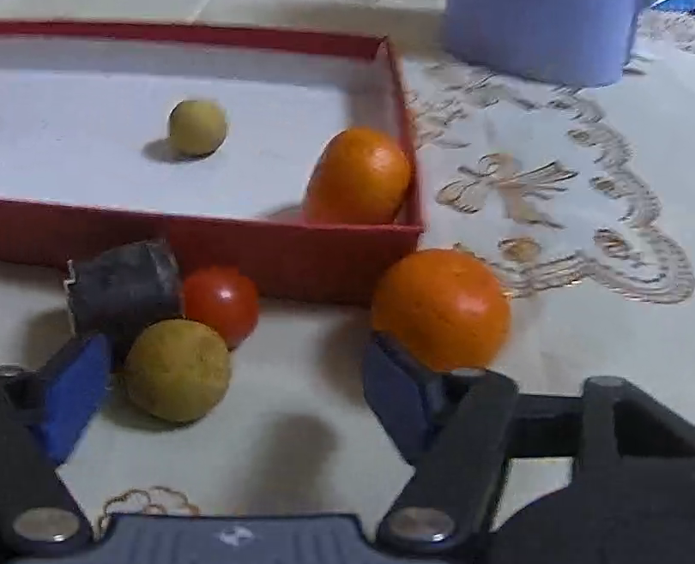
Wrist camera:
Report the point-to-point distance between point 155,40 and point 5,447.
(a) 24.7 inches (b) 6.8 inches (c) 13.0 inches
c
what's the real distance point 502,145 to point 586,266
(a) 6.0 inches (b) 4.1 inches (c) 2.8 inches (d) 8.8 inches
b
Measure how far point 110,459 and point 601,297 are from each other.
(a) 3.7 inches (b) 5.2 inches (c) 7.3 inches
c
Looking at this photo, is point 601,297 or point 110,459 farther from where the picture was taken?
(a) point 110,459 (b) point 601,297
b
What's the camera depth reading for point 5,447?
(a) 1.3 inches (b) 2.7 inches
b
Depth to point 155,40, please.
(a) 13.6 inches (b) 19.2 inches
a
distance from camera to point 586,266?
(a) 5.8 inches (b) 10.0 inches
b
